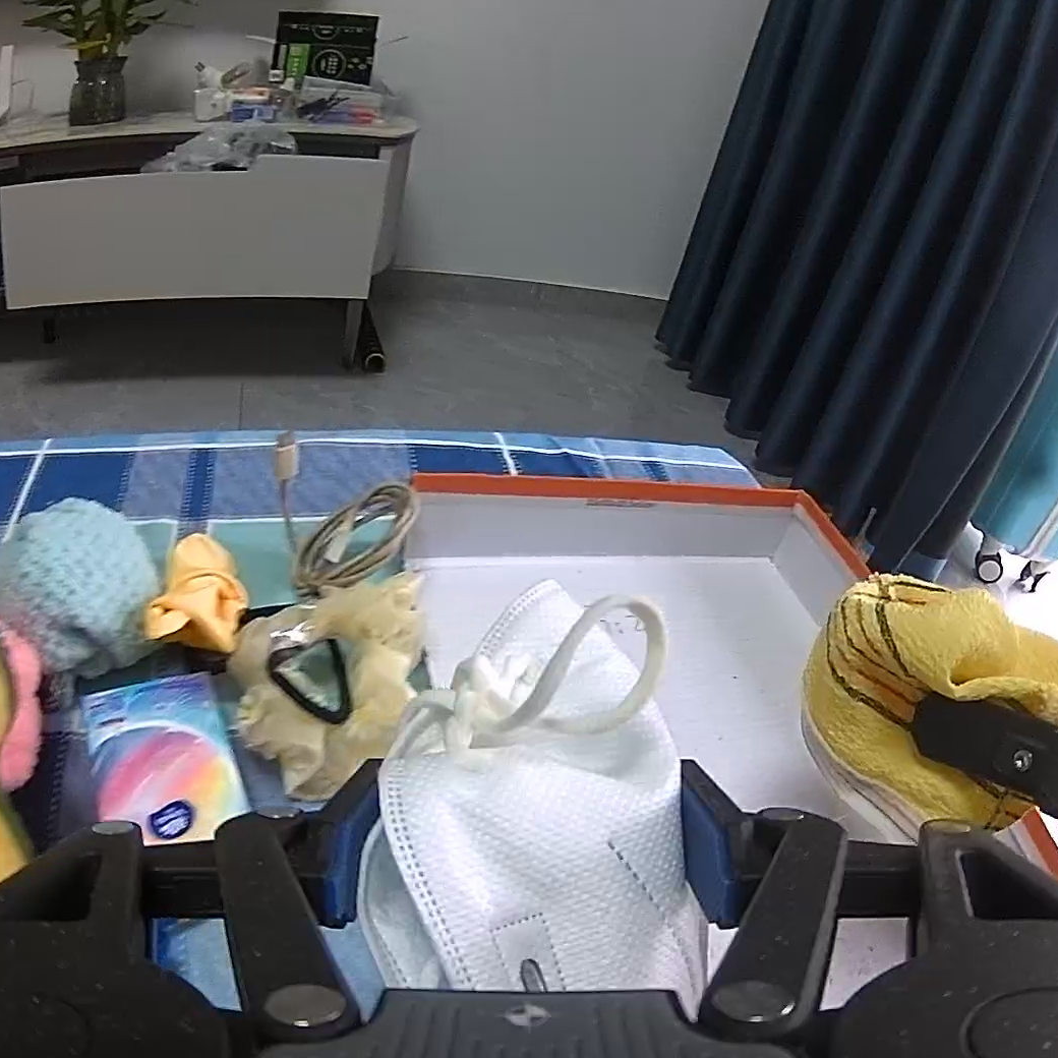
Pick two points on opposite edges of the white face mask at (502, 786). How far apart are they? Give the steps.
Actual size ≈ 5.0 cm
Opposite edges: (381, 775), (679, 803)
Size in pixels = √((679 - 381)² + (803 - 775)²) = 299 px
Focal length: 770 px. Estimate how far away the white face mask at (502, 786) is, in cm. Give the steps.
Depth = focal length × actual size / size in pixels = 770 × 5.0 / 299 = 12.9 cm
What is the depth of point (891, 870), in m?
0.088
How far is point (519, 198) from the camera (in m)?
1.375
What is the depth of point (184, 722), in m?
0.221
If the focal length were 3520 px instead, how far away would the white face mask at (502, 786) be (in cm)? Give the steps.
Depth = focal length × actual size / size in pixels = 3520 × 5.0 / 299 = 58.9 cm
